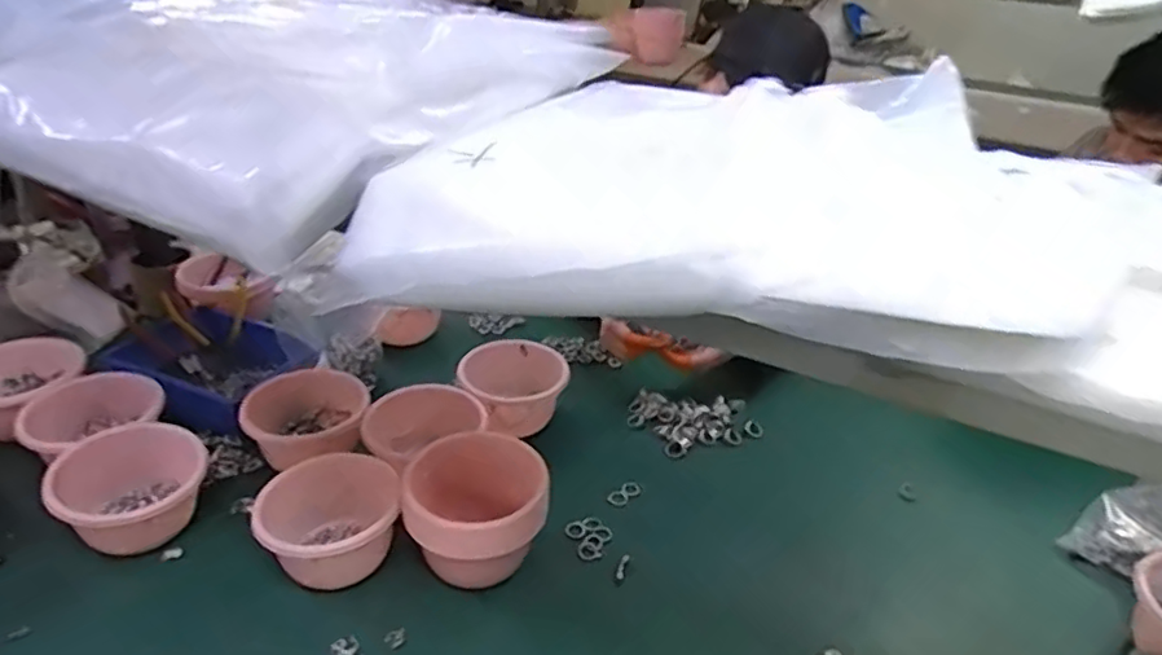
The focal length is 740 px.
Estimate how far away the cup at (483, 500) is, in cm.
80.7
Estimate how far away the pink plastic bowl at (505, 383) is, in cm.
104.3
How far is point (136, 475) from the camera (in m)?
0.79
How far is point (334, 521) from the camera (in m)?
0.76
